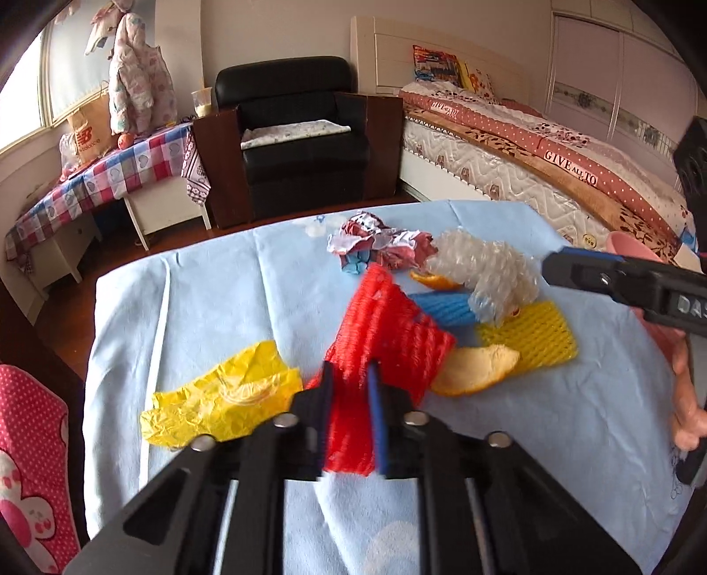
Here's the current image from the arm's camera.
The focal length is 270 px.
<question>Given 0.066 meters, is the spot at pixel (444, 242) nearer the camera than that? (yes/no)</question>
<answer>no</answer>
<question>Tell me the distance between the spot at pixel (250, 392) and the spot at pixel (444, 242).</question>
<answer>0.141 meters</answer>
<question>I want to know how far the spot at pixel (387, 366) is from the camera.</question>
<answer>0.120 meters</answer>
